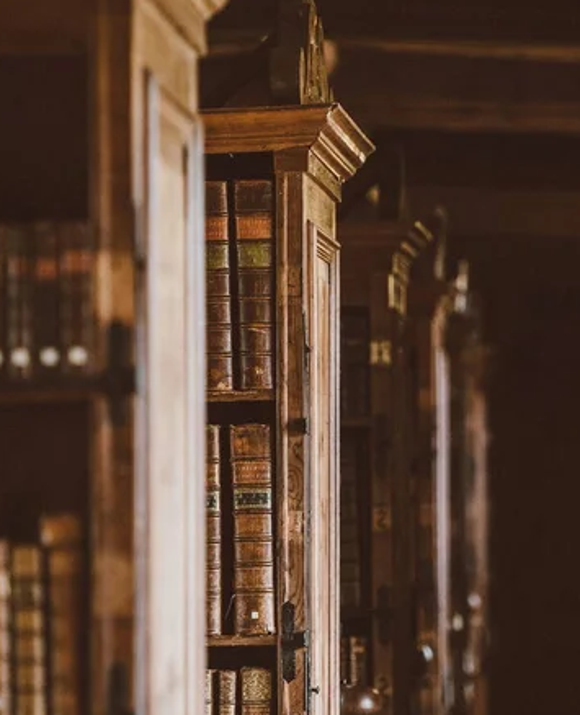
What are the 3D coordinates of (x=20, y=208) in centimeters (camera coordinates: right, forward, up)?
(-45, 455, 25)

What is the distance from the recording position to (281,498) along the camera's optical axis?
21.4ft

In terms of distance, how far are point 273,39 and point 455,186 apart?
7.42m

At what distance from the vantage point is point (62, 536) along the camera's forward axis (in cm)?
420

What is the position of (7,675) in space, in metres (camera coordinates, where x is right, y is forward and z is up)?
(-0.44, 4.19, -0.49)

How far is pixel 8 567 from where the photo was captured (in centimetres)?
420

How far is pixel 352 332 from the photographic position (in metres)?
8.97

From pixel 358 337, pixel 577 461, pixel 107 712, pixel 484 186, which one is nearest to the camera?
pixel 107 712

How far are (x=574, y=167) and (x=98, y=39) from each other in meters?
10.4

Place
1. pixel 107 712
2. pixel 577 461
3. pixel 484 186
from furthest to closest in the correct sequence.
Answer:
pixel 577 461, pixel 484 186, pixel 107 712

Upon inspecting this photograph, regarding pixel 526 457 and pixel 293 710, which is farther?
pixel 526 457

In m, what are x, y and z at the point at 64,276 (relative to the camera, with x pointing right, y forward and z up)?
(-0.35, 4.19, 0.12)

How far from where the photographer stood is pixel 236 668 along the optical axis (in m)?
6.61

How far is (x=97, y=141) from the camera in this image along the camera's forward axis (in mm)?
4205

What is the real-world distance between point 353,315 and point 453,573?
4.62m

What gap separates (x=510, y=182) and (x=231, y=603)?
26.4 ft

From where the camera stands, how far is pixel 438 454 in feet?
35.9

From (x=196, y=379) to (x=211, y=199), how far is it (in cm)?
187

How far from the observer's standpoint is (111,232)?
419cm

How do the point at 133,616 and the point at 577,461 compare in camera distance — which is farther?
the point at 577,461

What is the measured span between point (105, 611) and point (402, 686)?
5.22 metres

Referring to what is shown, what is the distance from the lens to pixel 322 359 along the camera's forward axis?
22.8 ft

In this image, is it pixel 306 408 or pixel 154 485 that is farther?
pixel 306 408
